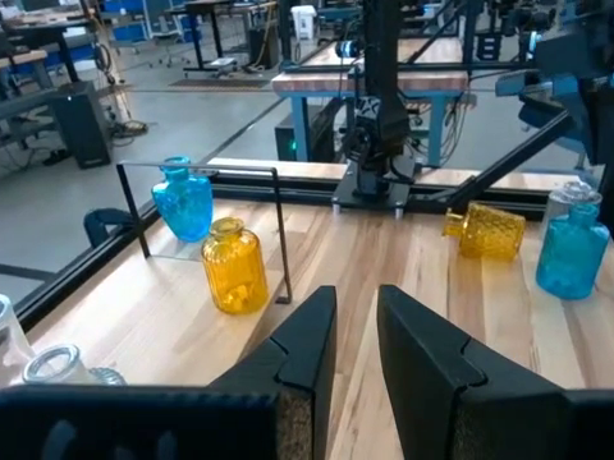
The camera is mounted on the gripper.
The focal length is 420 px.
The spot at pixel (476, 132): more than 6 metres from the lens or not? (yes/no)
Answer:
No
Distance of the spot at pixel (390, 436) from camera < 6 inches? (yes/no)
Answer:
No
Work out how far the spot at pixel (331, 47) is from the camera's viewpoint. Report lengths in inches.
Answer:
91.9 inches
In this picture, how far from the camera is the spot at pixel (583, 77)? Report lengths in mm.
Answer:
351 millimetres
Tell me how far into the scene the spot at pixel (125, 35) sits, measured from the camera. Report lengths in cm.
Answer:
632.5 centimetres
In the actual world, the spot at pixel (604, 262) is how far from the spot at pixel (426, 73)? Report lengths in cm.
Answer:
125.8 centimetres
